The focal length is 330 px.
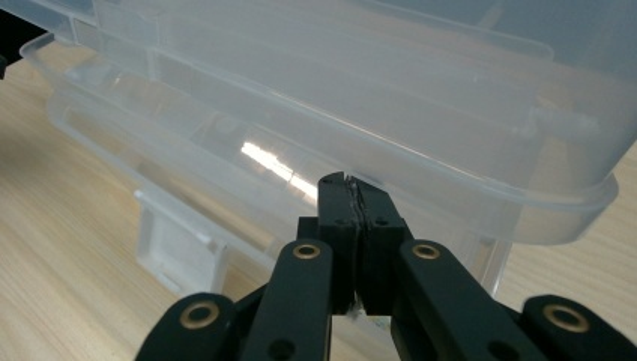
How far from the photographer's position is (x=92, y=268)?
270 mm

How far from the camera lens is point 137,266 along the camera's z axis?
269mm

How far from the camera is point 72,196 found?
31.3 cm

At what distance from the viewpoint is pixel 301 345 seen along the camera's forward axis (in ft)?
0.16

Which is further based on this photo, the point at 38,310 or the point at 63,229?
the point at 63,229

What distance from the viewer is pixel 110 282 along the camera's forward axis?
263mm

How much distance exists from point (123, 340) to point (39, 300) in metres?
0.08

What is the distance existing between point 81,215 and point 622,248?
466 millimetres

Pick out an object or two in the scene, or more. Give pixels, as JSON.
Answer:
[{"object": "latch", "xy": [178, 244]}]

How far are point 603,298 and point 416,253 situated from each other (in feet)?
0.85

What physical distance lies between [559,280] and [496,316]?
25.4 cm

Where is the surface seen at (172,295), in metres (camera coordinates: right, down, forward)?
(-0.114, 0.090, 0.254)

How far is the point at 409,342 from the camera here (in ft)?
0.24

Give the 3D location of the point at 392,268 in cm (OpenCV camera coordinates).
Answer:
(1.9, 2.2, 8.1)

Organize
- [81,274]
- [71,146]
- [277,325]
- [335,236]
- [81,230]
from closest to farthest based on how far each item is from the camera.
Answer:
[277,325]
[335,236]
[81,274]
[81,230]
[71,146]

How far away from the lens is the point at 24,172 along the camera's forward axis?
1.096 feet

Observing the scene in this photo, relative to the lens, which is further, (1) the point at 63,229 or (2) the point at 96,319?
(1) the point at 63,229

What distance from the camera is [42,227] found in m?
0.29
